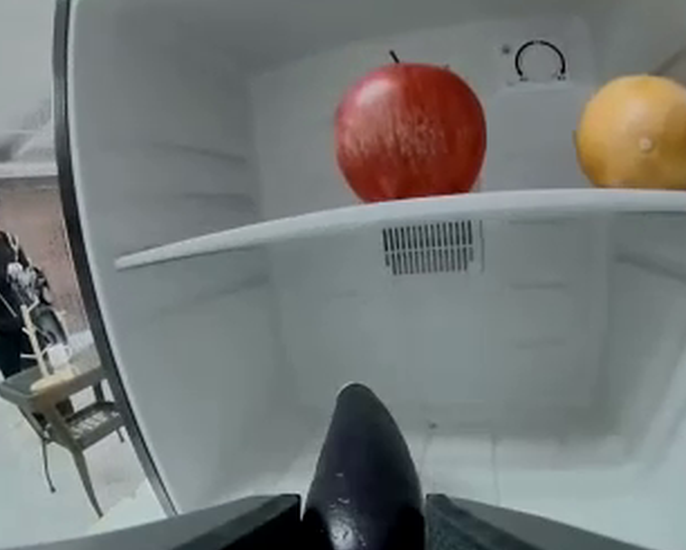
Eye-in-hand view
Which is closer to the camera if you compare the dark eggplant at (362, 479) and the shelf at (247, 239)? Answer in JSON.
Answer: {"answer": "dark eggplant"}
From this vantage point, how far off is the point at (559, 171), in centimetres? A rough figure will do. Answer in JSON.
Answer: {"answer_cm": 27}
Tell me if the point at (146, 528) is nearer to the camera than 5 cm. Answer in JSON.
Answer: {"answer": false}
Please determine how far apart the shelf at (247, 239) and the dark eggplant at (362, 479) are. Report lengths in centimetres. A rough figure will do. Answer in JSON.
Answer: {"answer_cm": 12}
